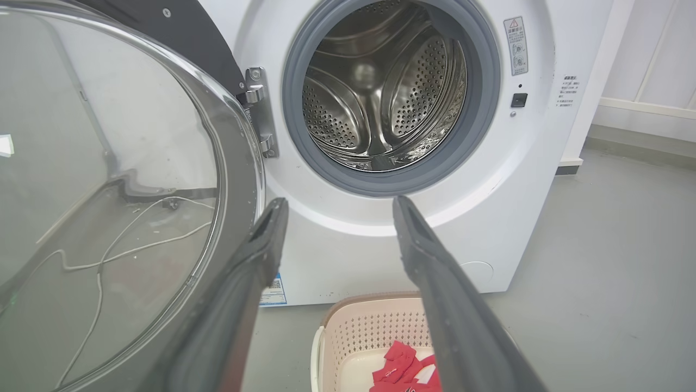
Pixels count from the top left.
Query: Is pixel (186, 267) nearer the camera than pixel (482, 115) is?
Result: yes
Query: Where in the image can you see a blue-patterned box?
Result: I don't see the blue-patterned box anywhere in the frame.
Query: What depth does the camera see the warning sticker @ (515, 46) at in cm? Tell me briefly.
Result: 38.4 cm from the camera.
